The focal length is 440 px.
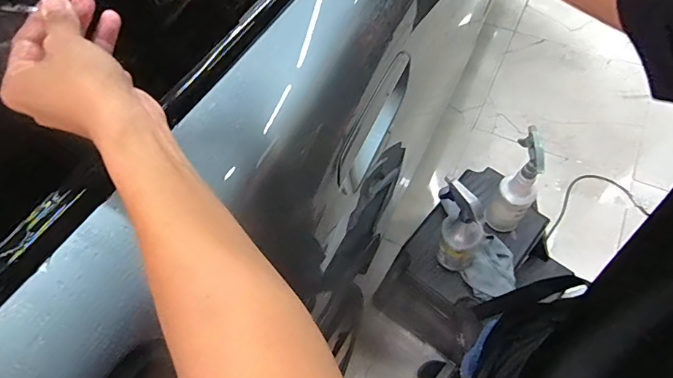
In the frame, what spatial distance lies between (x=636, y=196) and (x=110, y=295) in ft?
5.978

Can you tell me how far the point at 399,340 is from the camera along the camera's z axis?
56.02 inches

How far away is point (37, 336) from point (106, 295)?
0.052 meters

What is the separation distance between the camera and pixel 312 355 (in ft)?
0.745

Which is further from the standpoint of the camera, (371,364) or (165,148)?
(371,364)

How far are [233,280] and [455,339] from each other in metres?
1.089

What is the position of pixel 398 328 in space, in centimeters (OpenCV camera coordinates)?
(20.3, 46.0, 143.7)

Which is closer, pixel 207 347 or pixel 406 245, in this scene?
pixel 207 347

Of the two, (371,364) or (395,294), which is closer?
(395,294)

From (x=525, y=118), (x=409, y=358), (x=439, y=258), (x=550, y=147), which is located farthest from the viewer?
(x=525, y=118)

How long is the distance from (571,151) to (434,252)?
102.5cm

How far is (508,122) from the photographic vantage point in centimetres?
182.7

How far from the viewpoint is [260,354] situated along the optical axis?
209mm

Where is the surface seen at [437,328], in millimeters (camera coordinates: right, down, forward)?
(282, 387, 1216)

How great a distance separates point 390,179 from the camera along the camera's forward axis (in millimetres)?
1245

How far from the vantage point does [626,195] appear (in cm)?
162.5

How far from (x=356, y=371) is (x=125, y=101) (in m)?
1.356

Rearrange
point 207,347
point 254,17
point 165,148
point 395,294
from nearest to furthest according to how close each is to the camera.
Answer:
point 207,347
point 165,148
point 254,17
point 395,294

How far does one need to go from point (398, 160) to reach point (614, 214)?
91.1 cm

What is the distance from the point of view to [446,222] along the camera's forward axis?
3.157 feet

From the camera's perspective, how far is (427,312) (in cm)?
119.5

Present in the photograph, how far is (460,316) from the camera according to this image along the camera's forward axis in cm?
109.0

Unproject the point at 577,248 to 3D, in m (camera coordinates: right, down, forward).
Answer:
(0.864, 0.213, 1.562)
